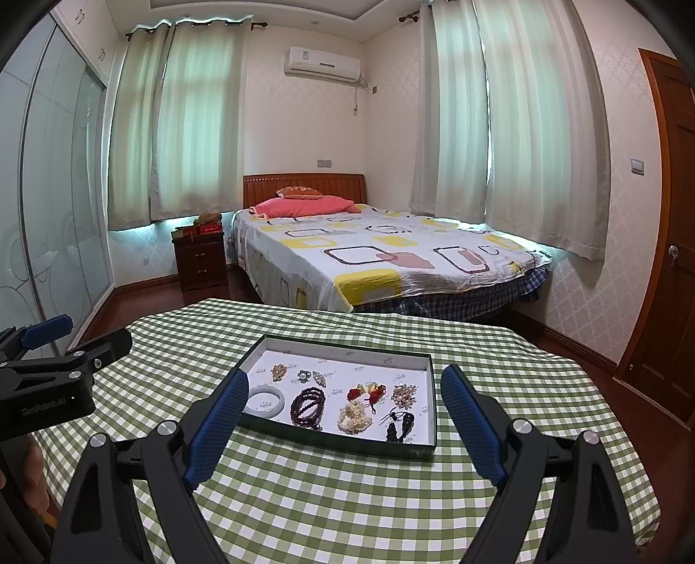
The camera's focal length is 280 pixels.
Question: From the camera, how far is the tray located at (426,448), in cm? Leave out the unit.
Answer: 27

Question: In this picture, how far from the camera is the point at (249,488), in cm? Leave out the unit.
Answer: 24

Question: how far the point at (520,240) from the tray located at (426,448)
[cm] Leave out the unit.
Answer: 169

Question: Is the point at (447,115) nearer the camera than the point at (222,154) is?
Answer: yes

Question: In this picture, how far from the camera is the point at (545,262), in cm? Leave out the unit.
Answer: 130

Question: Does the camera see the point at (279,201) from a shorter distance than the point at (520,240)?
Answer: no

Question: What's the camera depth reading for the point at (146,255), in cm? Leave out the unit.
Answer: 209

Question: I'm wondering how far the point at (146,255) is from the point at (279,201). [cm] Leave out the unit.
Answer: 138

